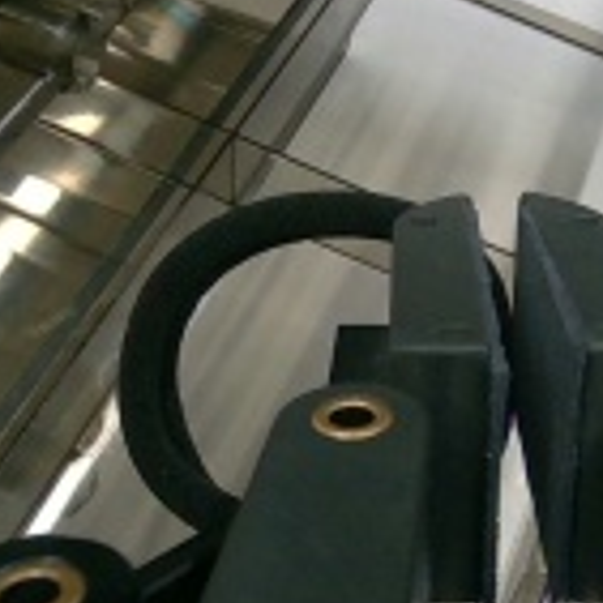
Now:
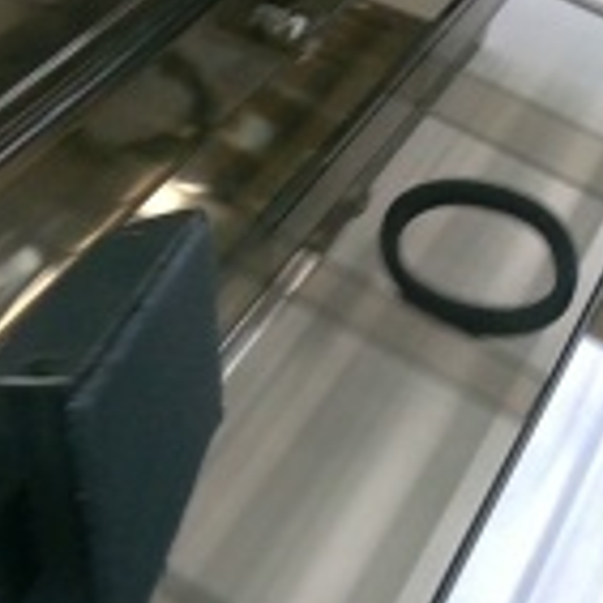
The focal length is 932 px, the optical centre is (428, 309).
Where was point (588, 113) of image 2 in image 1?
[500, 150]
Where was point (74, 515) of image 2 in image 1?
on the gripper
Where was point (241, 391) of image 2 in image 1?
out of view
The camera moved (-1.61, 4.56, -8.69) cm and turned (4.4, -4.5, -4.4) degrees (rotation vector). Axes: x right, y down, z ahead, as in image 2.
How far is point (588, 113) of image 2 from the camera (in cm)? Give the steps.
Same point in image 1: (500, 150)
Lens distortion: small
Without the rotation = (500, 150) rotated by (-4.4, 4.5, 4.4) degrees = (582, 230)
Disparity in y = 230 - 113 = 117 px
Pixels from centre = 230 - 309 = -79 px
Depth = (focal length * move down - pixels from centre * move ahead) / disparity = (932 * 4.56 - (-79) * (-8.69)) / 117 = (4249.92 - 686.51) / 117 = 3563.41 / 117 = 30.5 cm
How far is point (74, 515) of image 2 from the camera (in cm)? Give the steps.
Same point in image 1: it moves with the camera, so can't triangulate
Depth by eye ~ 7.6 cm
